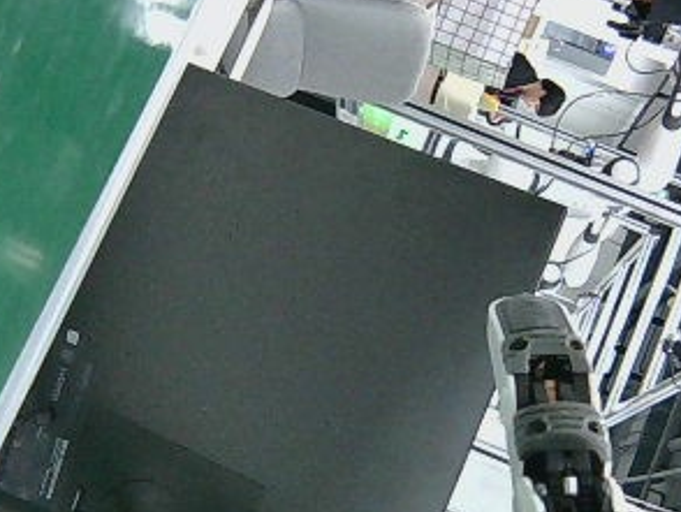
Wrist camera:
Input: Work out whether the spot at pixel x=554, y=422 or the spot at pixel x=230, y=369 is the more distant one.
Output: the spot at pixel x=230, y=369
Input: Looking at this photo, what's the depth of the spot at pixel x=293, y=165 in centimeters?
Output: 61 centimetres
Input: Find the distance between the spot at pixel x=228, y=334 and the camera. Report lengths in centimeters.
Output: 62 centimetres
